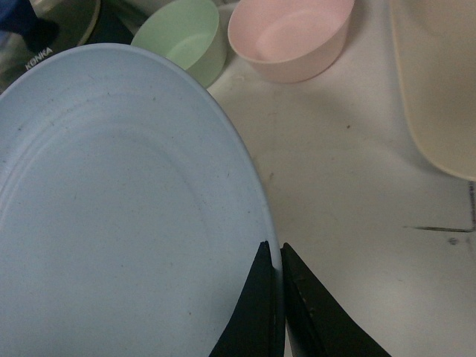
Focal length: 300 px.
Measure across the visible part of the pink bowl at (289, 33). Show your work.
Actual size: about 10.4 cm
Opposite edges: (229, 41), (344, 41)
Apparent size = 344 - 229 = 115 px
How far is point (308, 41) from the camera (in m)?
0.29
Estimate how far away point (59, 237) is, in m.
0.16
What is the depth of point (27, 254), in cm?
16.2
